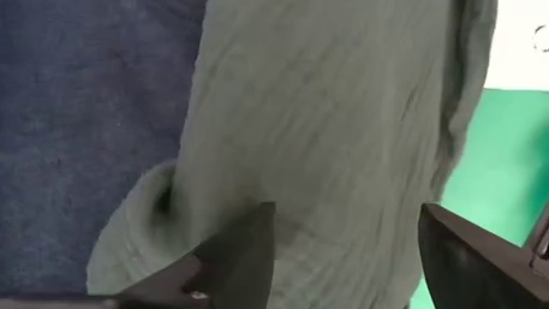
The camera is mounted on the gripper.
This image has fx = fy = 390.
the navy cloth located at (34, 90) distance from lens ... 13.4 centimetres
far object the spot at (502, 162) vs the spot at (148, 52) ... the spot at (502, 162)
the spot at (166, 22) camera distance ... 14.8 centimetres
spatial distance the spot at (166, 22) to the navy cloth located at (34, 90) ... 5.0 centimetres
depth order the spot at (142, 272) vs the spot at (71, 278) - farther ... the spot at (71, 278)
